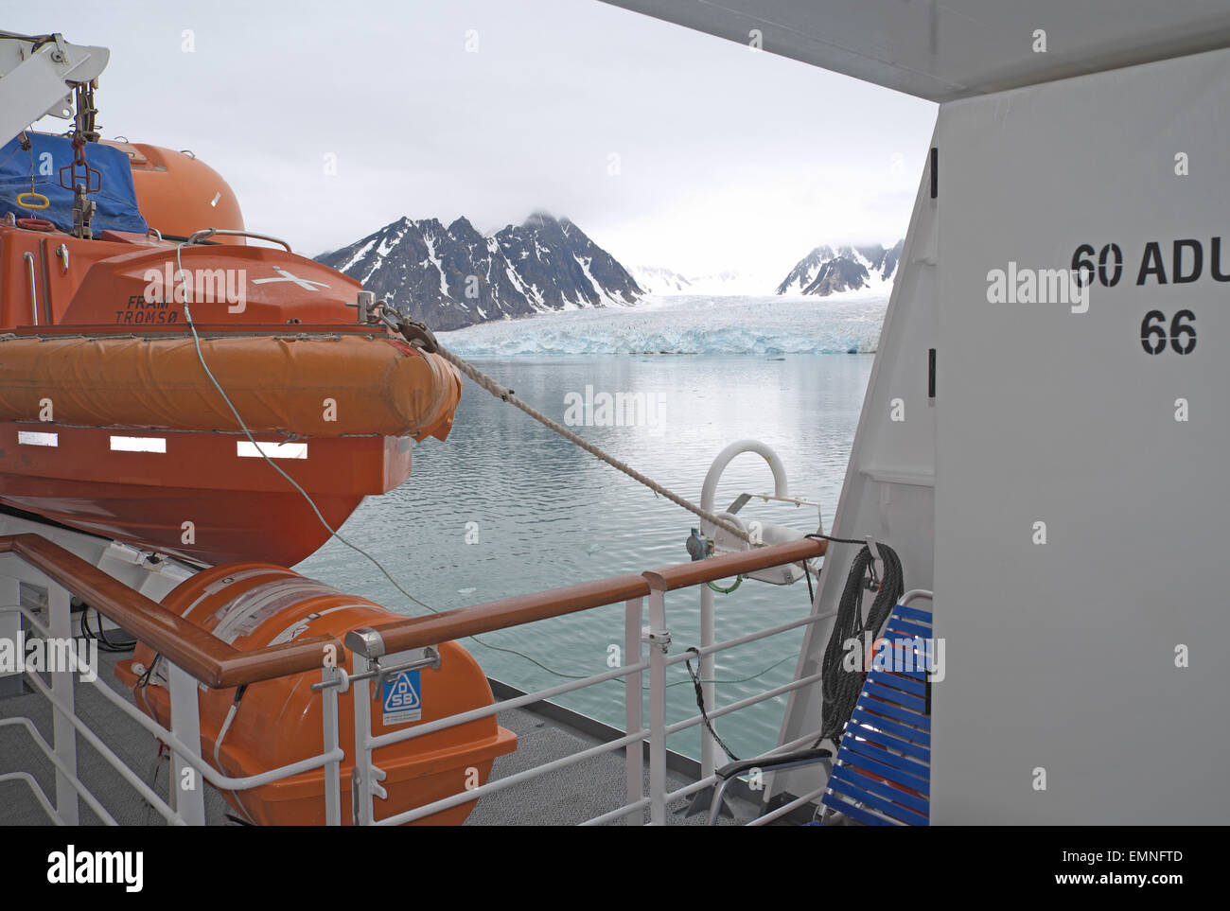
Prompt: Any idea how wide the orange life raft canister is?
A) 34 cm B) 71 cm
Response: B)

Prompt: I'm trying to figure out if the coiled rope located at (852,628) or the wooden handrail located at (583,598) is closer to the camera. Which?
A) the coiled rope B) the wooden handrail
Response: B)

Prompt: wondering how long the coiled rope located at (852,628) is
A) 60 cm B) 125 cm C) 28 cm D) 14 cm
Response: A)

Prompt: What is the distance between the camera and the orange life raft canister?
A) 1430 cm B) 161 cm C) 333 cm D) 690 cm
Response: C)

